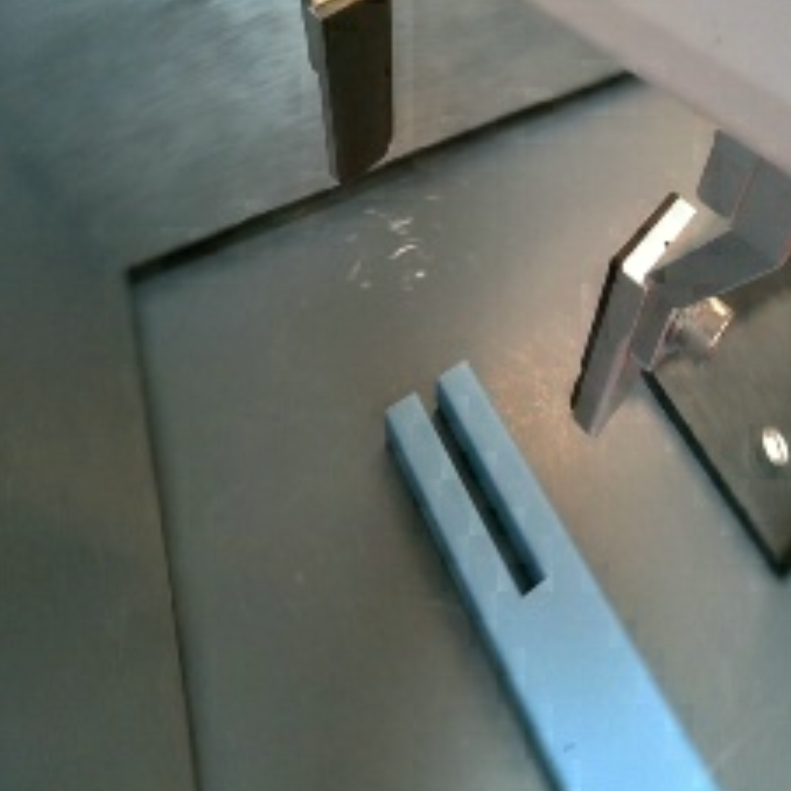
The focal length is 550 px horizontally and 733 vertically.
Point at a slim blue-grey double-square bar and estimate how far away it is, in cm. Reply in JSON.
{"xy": [603, 729], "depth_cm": 16.8}
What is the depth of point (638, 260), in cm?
10.0
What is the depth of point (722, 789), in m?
0.174
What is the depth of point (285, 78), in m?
0.281
